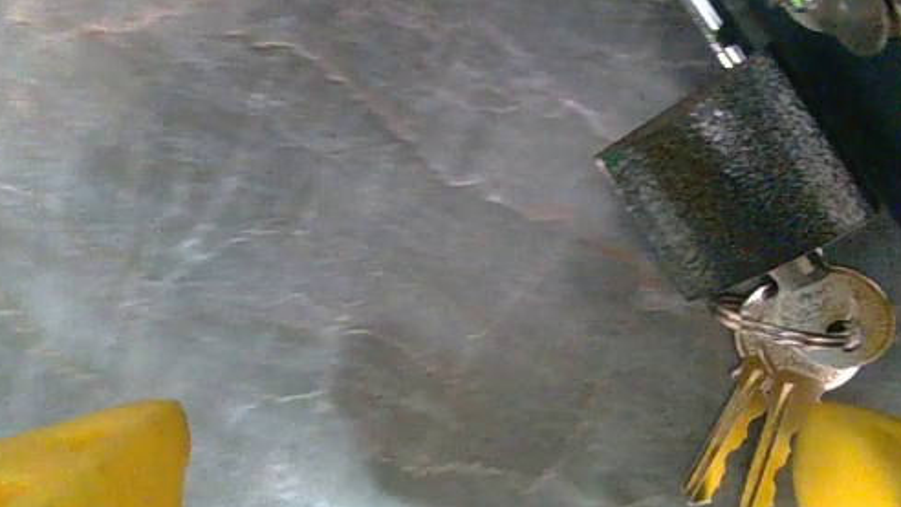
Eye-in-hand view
what sideways move puts the gripper in line with the key seen at (845, 297)?

right by 5.2cm

How far ahead of your fingertips is the key seen at (845, 297), counting only the way the gripper faces?

1.8cm

wrist cam: the key seen at (845, 297) above or below the jaws' center line, how far

up by 0.9cm

